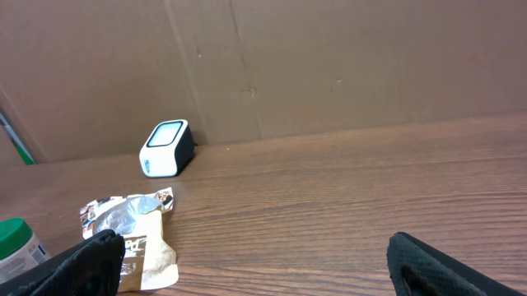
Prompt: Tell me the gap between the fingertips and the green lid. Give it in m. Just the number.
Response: 0.413

